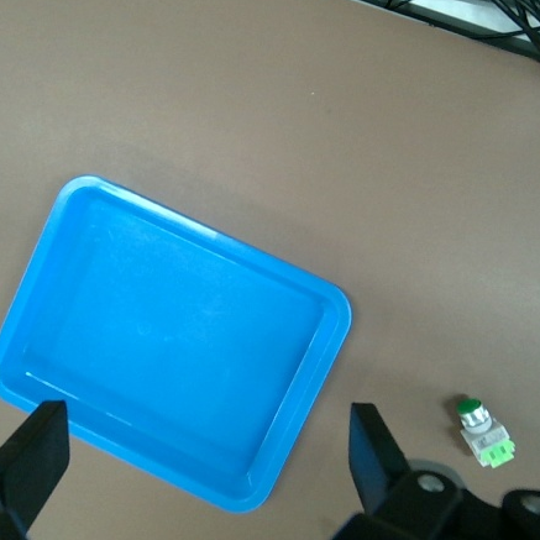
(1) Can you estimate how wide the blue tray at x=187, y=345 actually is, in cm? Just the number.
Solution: 33.1
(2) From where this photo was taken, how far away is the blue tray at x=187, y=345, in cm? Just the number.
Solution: 52.6
